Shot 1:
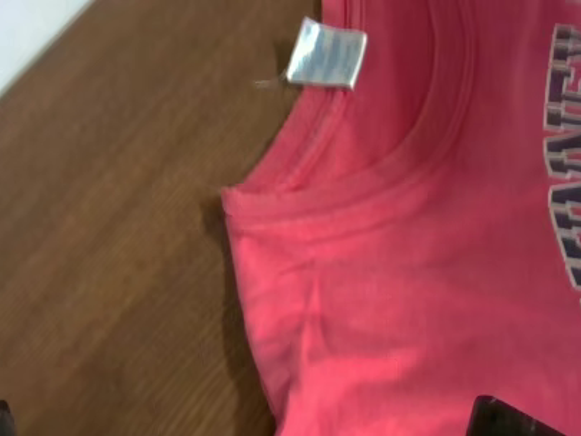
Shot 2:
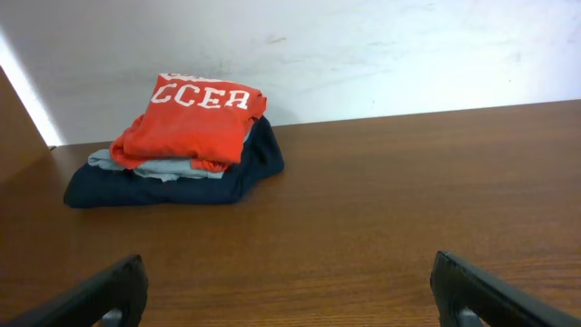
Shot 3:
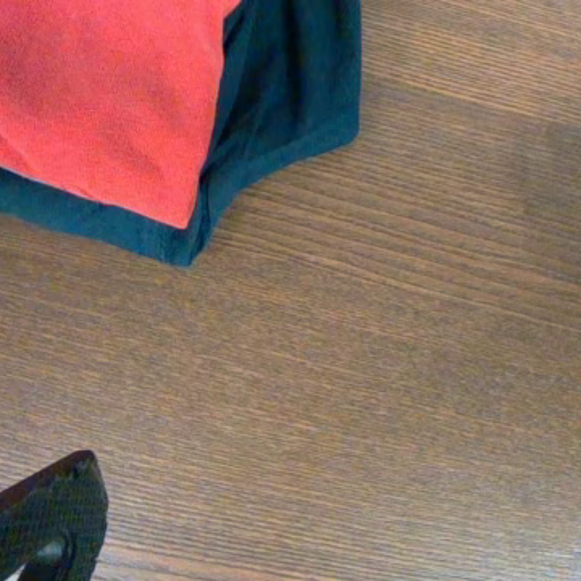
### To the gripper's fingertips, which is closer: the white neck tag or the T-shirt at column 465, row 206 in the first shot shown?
the T-shirt

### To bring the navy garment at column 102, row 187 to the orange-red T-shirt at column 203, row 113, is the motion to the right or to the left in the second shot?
right

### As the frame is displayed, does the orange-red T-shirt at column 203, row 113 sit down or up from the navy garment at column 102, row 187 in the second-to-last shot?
up

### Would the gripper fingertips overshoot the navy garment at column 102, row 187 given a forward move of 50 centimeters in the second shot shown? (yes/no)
yes

